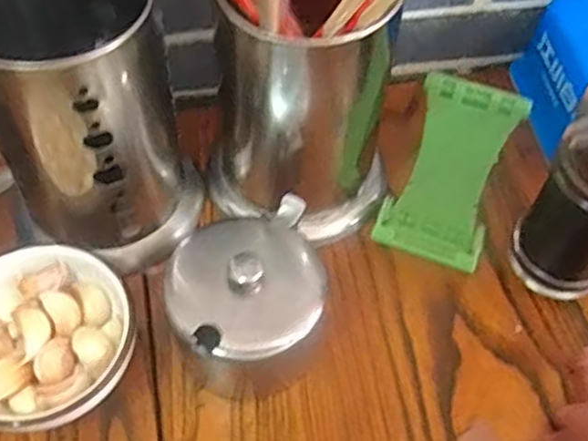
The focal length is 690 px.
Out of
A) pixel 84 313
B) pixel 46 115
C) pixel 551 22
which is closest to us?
pixel 84 313

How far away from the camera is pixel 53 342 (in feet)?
1.184

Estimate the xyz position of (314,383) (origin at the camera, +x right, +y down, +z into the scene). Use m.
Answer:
(0.011, 0.091, 0.388)

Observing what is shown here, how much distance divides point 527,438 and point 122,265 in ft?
0.834

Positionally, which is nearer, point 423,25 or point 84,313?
point 84,313

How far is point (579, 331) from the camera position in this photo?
0.411m

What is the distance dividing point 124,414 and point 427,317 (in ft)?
0.596

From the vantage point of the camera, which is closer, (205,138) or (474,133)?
(474,133)

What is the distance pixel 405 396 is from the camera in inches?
15.24

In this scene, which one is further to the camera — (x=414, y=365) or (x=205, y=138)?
(x=205, y=138)

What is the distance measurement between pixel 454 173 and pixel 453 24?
0.136 m

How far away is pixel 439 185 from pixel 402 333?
9.4 centimetres

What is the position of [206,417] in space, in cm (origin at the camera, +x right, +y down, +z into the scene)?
(-4.8, 10.7, 37.7)

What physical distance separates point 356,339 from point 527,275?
4.52 inches

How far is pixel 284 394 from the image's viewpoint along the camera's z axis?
1.260ft

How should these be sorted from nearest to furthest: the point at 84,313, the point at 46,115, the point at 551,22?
the point at 84,313, the point at 46,115, the point at 551,22

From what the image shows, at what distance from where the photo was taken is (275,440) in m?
0.371

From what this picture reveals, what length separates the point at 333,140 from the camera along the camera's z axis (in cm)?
40.8

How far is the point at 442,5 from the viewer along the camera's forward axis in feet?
1.561

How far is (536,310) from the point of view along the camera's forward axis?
417mm

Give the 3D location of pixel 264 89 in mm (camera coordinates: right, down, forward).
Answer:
(-16, -70, 370)

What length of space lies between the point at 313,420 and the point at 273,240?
0.333ft

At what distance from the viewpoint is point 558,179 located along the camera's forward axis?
368 millimetres
